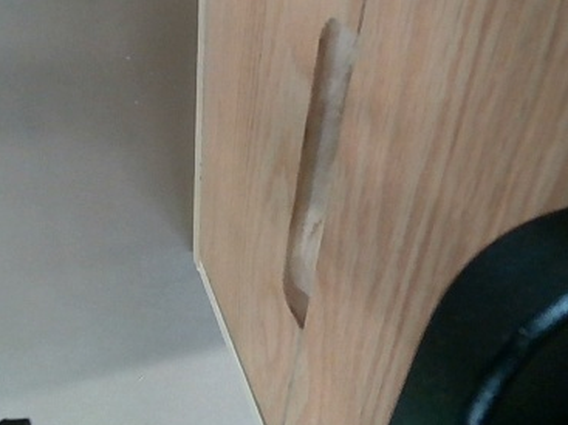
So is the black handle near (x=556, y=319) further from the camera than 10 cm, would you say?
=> no
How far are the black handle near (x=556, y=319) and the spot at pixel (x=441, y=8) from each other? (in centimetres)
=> 8.1 cm
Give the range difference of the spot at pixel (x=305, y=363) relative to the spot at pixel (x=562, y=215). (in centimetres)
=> 15.4 cm
